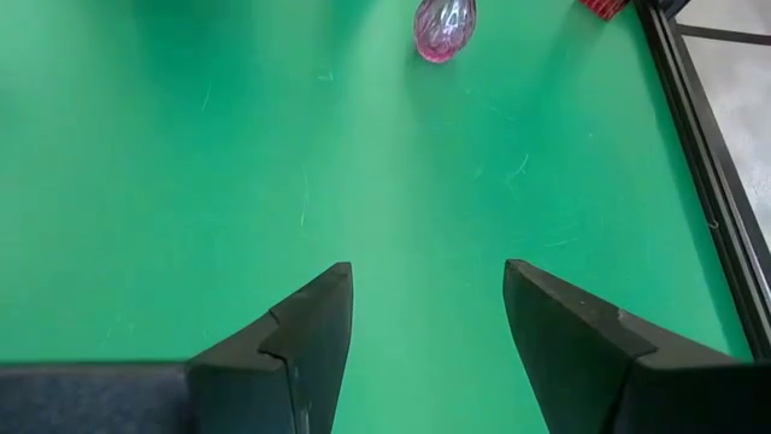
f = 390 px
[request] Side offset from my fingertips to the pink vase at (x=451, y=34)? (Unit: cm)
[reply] Right: 5.4 cm
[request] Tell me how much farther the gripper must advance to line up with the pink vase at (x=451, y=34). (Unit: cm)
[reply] 32.1 cm
